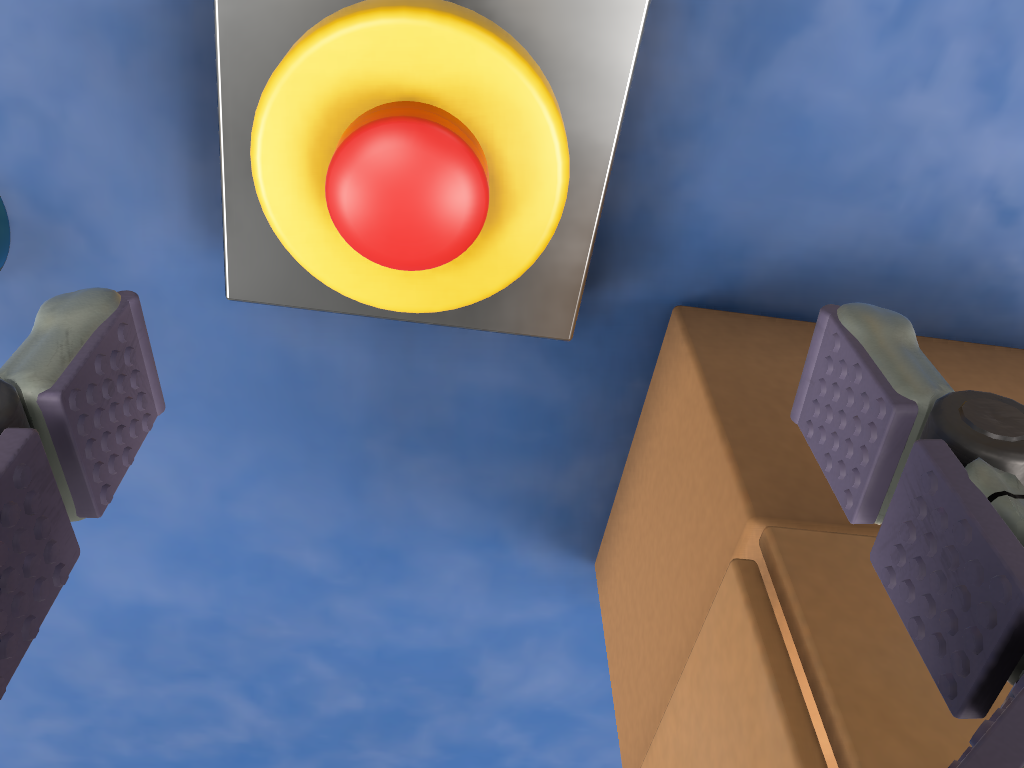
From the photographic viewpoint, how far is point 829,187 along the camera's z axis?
32.8 centimetres

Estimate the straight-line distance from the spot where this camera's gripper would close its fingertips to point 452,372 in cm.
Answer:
23.5

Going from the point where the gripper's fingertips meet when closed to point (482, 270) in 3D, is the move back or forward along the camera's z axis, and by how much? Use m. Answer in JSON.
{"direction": "forward", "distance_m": 0.116}

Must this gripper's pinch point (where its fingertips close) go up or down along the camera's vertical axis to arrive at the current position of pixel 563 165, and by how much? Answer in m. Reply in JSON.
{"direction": "up", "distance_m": 0.056}

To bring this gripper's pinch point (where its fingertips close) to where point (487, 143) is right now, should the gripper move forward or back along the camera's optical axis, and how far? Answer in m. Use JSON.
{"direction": "forward", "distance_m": 0.093}

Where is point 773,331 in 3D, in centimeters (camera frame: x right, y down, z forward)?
(10.7, -2.2, 34.8)

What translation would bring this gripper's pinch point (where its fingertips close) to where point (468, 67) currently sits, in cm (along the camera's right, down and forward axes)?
(-0.7, -7.7, 8.2)

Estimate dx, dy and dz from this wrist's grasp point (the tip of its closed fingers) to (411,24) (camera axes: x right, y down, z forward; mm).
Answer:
(-21, -86, 75)

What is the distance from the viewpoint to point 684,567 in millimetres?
304

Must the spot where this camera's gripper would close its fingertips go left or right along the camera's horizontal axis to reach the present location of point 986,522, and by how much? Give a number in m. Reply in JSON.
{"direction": "right", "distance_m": 0.058}

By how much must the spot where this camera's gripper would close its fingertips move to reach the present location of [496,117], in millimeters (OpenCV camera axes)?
(0, -67, 89)

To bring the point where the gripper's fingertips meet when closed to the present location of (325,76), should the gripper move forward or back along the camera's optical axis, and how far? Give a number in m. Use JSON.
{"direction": "forward", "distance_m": 0.082}

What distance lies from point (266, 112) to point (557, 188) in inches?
3.21

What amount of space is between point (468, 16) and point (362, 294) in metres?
0.086

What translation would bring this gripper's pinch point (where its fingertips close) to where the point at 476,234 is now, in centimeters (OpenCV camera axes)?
(-0.5, -3.6, 9.4)

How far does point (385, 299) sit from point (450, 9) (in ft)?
0.279

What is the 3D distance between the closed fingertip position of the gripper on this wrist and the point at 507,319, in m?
0.179

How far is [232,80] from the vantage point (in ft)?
0.871

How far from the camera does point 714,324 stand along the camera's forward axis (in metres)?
0.345

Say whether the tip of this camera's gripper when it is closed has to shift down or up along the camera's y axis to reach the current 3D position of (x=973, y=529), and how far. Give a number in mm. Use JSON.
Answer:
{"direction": "down", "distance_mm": 21}
